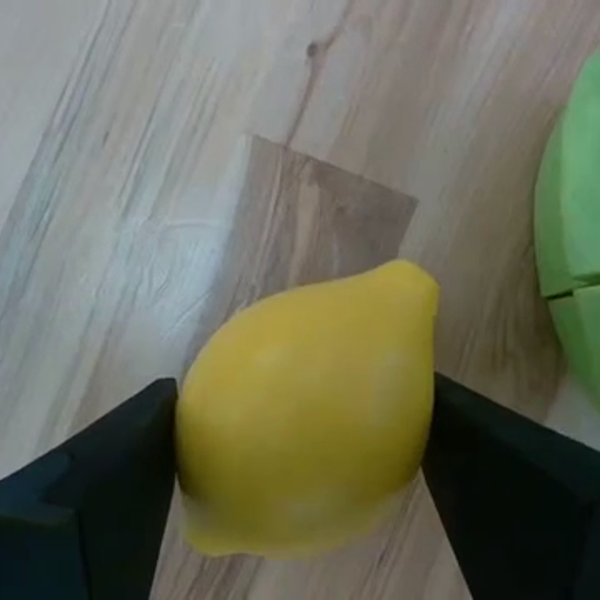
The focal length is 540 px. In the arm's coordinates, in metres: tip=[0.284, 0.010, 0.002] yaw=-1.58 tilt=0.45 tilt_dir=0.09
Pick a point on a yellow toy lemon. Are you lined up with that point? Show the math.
Yellow toy lemon: pixel (302, 414)
Spot straight below the gripper: (293, 399)
Error right in the image ≈ 0.000 m
Error up in the image ≈ 0.000 m
Image right, in the arm's axes = (cos(yaw), sin(yaw)) = (cos(-1.58), sin(-1.58)) = (-0.009, -1.000)
Image up, in the arm's axes = (-sin(yaw), cos(yaw)) = (1.000, -0.009)
Move = error right * image right + error up * image up = 0.000 * (-0.009, -1.000) + 0.000 * (1.000, -0.009) = (0.000, 0.000) m
Target = tip + move = (0.284, 0.010) + (0.000, 0.000) = (0.284, 0.010) m
Distance to move = sqrt(0.000^2 + 0.000^2) = 0.000 m
Lined up (within 0.02 m)? 0.000 < 0.02, so yes
